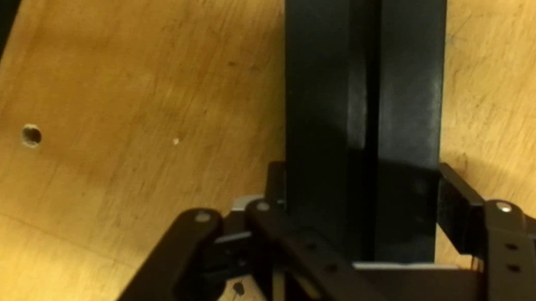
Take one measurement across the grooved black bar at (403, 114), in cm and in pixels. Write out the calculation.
Real size ≈ 2.5 cm
Edges: (379, 114), (440, 116)
Apparent size = √((440 − 379)² + (116 − 114)²) = 61 px
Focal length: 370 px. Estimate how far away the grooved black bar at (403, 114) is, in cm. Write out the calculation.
Distance = focal length × real size / apparent size = 370 × 2.5 / 61 = 15.2 cm
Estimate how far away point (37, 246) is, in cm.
18.0
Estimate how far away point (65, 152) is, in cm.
17.6
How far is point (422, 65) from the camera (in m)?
0.15
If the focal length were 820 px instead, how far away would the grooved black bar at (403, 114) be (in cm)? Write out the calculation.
Distance = focal length × real size / apparent size = 820 × 2.5 / 61 = 33.6 cm
